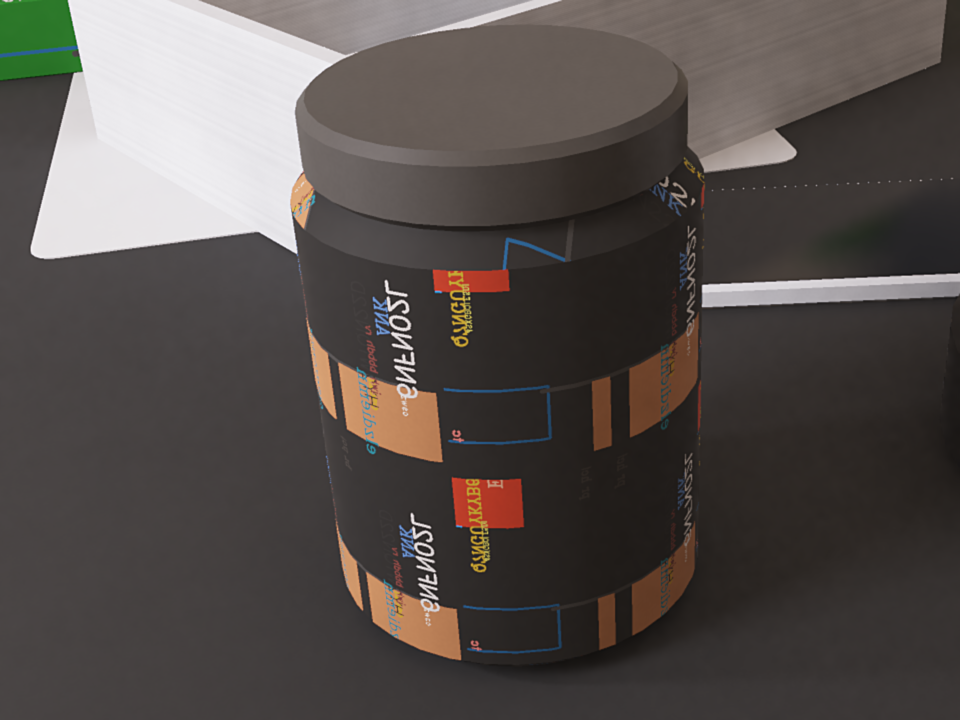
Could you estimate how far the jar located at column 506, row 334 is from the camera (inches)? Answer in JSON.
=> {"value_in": 10}
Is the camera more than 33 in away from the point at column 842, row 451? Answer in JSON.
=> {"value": false}
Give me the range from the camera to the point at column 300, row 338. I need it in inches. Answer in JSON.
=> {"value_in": 17}
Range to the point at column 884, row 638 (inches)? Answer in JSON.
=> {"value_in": 12}
